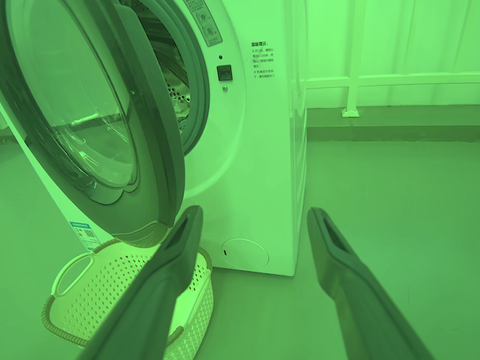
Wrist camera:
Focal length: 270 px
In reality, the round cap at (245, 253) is 0.100 meters wide.
